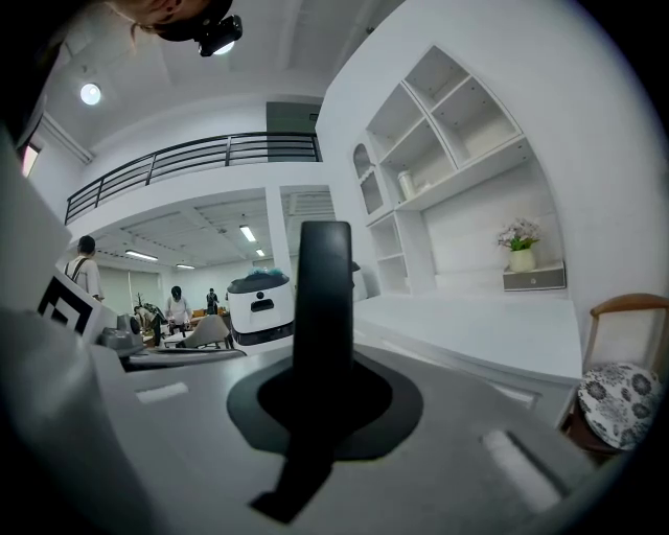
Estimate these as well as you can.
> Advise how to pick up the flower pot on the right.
Grip the pot gently, keeping it upright.
> please estimate depth for the narrow black bar at (x=324, y=281)
I need it in inches. Use a full sentence.
The narrow black bar at (x=324, y=281) has a depth from the camera of 3.1 inches.
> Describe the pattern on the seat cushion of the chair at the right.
The cushion is white with a dark floral pattern.
> the depth at pixel (x=473, y=230) in inches? Use a full sentence.
In this image, the depth of pixel (x=473, y=230) is roughly 24.8 inches.
> Which has the larger depth value, pixel (x=325, y=137) or pixel (x=249, y=334)? Use a full sentence.
In terms of distance to the camera, between pixel (x=325, y=137) and pixel (x=249, y=334) the larger belongs to pixel (x=325, y=137).
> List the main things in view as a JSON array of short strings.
["black upright post", "white shelving unit", "potted flowers", "wooden chair", "patterned cushion", "black railing", "white counter", "ceiling lights", "people", "white and black machine"]
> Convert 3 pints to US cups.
6 US cups
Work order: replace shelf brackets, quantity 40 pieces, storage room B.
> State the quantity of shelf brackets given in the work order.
40 pieces
